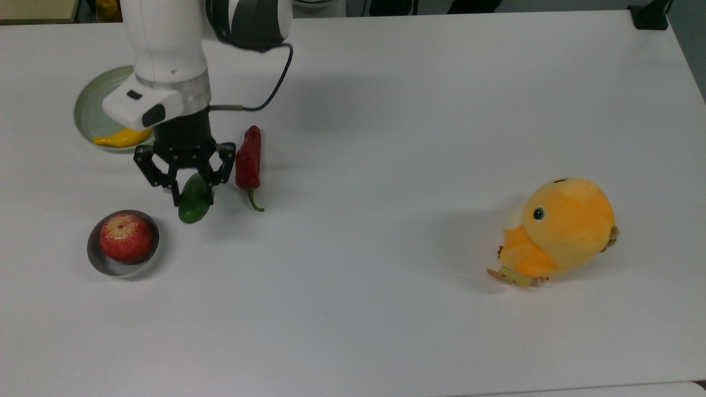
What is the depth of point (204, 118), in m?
0.657
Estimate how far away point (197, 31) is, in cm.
57.1
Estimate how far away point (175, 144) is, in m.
0.650
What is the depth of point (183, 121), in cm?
63.1
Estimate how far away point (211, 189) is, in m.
0.751
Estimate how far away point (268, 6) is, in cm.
59.5
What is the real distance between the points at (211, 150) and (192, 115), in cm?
6.8
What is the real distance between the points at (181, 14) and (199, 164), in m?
0.225
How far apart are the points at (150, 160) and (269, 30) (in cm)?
25.3
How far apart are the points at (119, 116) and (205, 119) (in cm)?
11.2
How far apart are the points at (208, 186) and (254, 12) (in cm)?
27.3
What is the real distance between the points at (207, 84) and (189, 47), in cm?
6.5
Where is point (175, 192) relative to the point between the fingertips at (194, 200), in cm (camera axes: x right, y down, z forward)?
-1.9, -1.2, -3.0
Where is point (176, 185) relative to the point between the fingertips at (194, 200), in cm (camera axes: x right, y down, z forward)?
-1.9, -2.3, -2.5
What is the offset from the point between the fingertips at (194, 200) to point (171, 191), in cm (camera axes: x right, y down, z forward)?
-2.6, -1.4, -2.8
